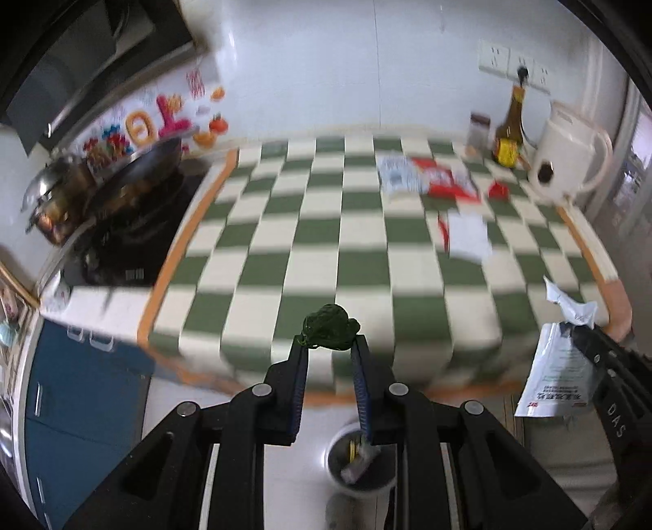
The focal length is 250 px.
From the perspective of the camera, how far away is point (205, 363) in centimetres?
34.3

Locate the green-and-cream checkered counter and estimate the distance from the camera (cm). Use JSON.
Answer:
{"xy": [318, 253], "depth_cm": 37.0}

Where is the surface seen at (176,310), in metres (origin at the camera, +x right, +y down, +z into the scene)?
(-0.231, 0.051, 0.334)

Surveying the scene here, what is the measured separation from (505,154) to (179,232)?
30.95 inches

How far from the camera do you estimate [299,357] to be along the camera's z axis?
10.3cm

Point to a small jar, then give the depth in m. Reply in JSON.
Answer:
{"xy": [478, 133], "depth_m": 0.455}

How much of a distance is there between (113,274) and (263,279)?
38.7 centimetres

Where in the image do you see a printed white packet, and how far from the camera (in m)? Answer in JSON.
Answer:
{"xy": [397, 173], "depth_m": 0.467}

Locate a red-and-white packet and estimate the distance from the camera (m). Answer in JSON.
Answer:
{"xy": [444, 179], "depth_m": 0.455}

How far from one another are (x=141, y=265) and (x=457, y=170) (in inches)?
28.46

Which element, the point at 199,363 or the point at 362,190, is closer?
the point at 199,363

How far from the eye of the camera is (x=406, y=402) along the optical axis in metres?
0.07

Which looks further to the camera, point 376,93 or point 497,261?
point 376,93

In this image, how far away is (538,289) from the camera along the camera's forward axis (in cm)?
28.0

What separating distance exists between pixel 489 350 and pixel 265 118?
687 millimetres

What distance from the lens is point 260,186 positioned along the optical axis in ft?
1.68

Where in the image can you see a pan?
(135,179)

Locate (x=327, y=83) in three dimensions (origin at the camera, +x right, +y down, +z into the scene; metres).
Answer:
(0.004, -0.463, 0.465)

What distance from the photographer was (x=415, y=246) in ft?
1.17

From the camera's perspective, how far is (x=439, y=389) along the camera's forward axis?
358 mm

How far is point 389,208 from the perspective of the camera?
41.6cm

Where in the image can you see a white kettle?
(569, 157)

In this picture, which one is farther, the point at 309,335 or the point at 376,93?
the point at 376,93
